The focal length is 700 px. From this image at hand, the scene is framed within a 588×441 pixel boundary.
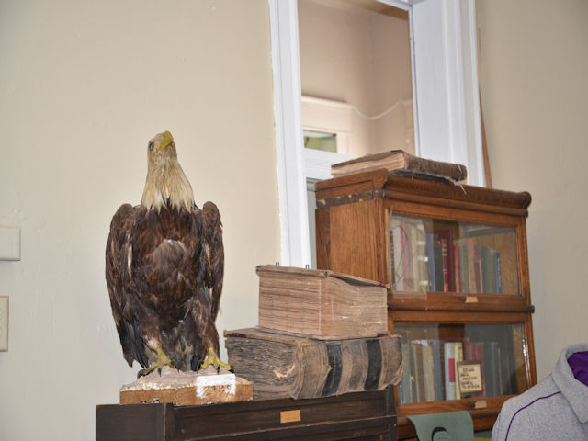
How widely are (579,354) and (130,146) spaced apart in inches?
57.1

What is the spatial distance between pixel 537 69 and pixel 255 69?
56.9 inches

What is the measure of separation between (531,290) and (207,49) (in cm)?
179

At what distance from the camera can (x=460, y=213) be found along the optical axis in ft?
8.43

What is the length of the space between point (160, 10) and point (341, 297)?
3.47 ft

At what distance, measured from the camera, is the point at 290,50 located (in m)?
2.47

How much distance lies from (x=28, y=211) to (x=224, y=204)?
0.63 meters

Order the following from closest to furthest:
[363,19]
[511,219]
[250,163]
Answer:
[250,163] < [511,219] < [363,19]

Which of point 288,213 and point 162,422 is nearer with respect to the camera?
point 162,422

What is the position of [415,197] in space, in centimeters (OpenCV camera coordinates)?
(42, -8, 239)

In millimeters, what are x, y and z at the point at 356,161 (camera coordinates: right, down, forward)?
(217, -208, 2438)

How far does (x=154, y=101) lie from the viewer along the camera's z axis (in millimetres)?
2107

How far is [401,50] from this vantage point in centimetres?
330

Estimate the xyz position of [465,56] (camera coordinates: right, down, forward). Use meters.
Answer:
(0.78, -0.75, 3.18)

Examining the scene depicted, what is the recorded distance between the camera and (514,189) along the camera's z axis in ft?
10.3

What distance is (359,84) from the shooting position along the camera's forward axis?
10.8ft

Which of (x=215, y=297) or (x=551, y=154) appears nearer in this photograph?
(x=215, y=297)

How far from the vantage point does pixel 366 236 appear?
231cm

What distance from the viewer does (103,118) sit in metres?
1.99

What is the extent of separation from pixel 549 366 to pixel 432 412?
2.97 feet

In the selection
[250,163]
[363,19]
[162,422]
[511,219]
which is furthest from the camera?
[363,19]

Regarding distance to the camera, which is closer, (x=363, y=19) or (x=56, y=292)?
(x=56, y=292)

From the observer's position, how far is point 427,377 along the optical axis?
2.46 metres
